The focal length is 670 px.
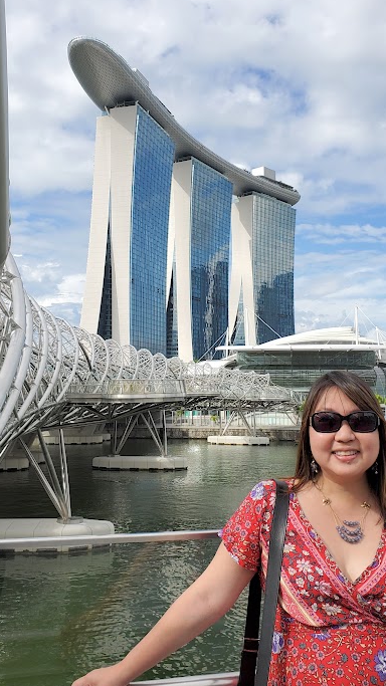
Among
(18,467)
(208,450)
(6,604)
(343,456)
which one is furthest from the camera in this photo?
(208,450)

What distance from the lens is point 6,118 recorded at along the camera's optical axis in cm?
240

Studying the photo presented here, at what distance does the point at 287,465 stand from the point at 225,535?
3812 cm

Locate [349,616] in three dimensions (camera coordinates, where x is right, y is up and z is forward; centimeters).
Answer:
(39, -69, 175)

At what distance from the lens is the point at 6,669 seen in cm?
1038

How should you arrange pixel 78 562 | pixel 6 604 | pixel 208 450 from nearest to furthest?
pixel 6 604, pixel 78 562, pixel 208 450

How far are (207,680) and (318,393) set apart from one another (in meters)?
0.97

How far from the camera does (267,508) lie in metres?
1.88

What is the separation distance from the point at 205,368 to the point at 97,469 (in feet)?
119

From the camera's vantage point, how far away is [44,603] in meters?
13.5

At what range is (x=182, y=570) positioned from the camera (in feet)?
49.6

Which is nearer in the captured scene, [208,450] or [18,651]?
[18,651]

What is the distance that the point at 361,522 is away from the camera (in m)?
1.90

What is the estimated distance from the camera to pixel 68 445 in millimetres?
54060

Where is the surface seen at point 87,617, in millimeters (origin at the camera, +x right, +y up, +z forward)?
(-1943, -5050, 12677)

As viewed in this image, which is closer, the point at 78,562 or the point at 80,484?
the point at 78,562

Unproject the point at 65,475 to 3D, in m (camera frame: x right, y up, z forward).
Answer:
(-4.10, -4.26, 21.81)

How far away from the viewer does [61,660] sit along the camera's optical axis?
10.7m

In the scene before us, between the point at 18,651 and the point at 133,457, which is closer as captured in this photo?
the point at 18,651

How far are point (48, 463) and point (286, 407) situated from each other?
141 ft

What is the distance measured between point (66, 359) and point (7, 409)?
15269 millimetres

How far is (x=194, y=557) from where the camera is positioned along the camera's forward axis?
16526 millimetres

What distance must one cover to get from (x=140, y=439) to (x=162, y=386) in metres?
22.2
